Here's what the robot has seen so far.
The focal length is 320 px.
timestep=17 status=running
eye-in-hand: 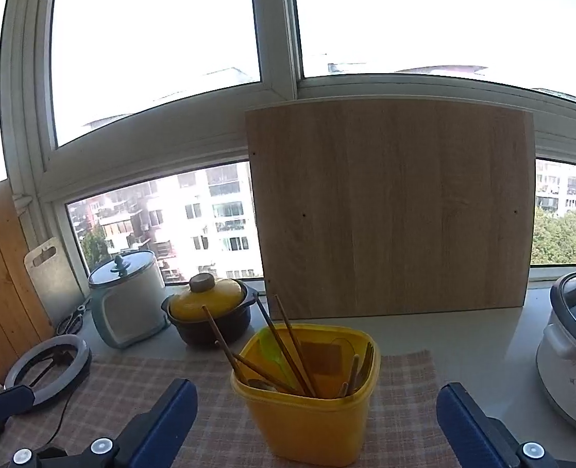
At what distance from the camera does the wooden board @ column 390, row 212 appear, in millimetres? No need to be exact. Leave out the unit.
547
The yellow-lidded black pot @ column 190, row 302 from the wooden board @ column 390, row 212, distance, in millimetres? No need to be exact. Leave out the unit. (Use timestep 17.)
395
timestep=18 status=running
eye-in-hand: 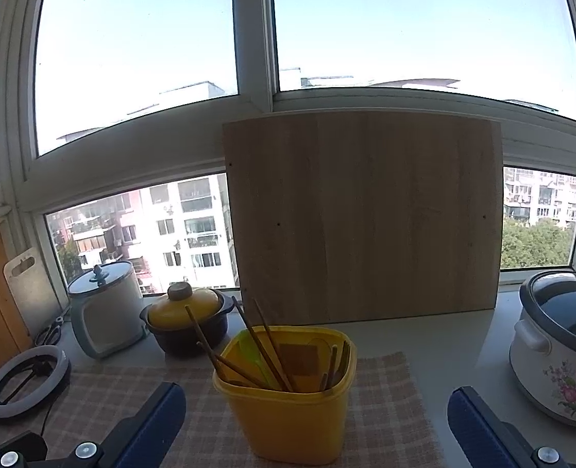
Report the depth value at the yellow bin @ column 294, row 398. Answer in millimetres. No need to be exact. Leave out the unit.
258
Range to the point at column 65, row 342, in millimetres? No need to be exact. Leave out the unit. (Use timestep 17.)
589
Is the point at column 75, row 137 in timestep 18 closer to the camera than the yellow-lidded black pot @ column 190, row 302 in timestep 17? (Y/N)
N
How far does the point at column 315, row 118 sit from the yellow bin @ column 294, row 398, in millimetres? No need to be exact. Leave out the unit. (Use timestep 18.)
472
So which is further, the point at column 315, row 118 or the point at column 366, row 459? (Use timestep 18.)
point at column 315, row 118
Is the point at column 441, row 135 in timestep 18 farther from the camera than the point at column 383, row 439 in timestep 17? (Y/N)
Y
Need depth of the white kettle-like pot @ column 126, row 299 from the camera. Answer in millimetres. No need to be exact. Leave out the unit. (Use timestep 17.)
572
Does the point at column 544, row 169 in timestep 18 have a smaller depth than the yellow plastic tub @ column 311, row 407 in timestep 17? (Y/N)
N
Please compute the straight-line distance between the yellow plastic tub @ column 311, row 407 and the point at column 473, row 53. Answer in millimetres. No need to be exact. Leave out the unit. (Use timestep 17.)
734
